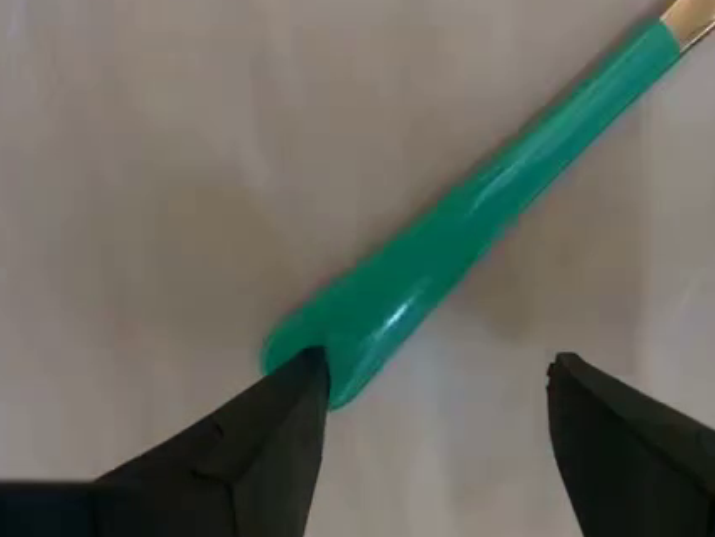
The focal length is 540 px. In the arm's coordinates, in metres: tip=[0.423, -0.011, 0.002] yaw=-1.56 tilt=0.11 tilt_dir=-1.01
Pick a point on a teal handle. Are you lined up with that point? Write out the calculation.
Teal handle: at (367, 310)
Going straight down, the gripper lands at: (434, 356)
Gap right in the picture ≈ -0.014 m
Gap up in the picture ≈ 0.012 m
Picture right, in the arm's axes = (cos(yaw), sin(yaw)) = (cos(-1.56), sin(-1.56)) = (0.011, -1.000)
Picture up, in the arm's axes = (-sin(yaw), cos(yaw)) = (1.000, 0.011)
Move = gap right · picture right + gap up · picture up = -0.014 · (0.011, -1.000) + 0.012 · (1.000, 0.011) = (0.012, 0.014) m
Target = tip + move = (0.423, -0.011) + (0.012, 0.014) = (0.435, 0.003) m
Length of the move = √(0.012² + 0.014²) = 0.018 m
Lined up (within 0.02 m)? 0.018 < 0.02, so yes
